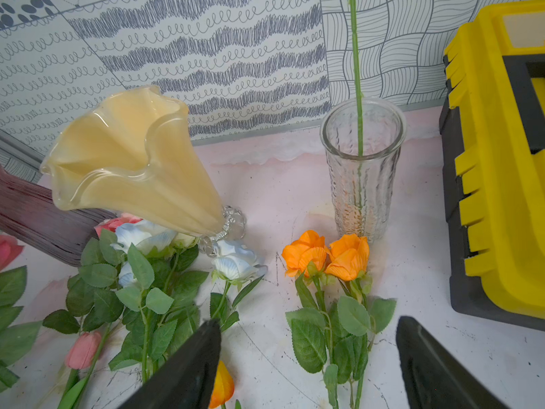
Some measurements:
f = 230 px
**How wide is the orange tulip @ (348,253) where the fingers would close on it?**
5.1 cm

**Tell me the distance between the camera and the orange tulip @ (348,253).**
30.1 cm

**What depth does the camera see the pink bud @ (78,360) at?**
31.9 cm

